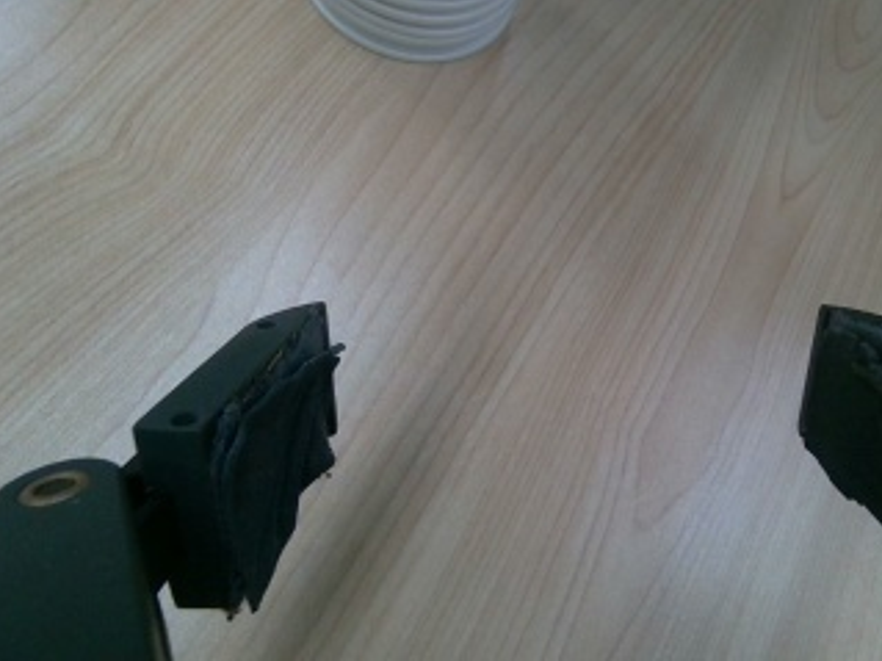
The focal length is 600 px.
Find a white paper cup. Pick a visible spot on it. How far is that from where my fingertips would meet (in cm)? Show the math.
Where the fingertips would meet: at (559, 369), depth ≈ 11.4 cm
White paper cup: at (413, 29), depth ≈ 18.1 cm
Ahead = object depth - fingertip depth = 18.1 - 11.4 = 6.7 cm
Right of the fingertips ≈ -3.8 cm
Down from the fingertips ≈ -9.9 cm
Distance = √(ahead² + right² + down²) = √(6.7² + (-3.8)² + (-9.9)²) = 12.5 cm
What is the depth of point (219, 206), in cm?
16.4
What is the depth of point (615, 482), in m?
0.166
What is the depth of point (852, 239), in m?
0.215
